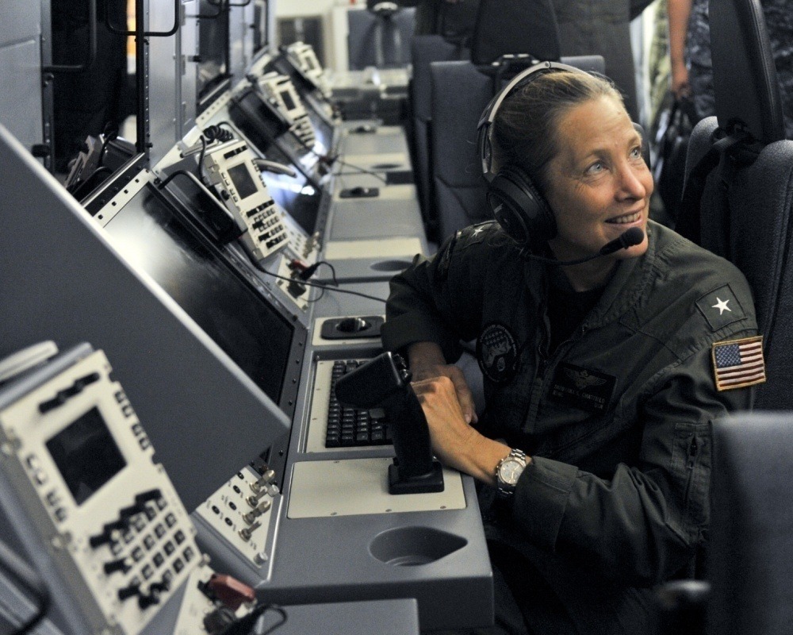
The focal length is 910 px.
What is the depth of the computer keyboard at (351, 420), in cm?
137.5
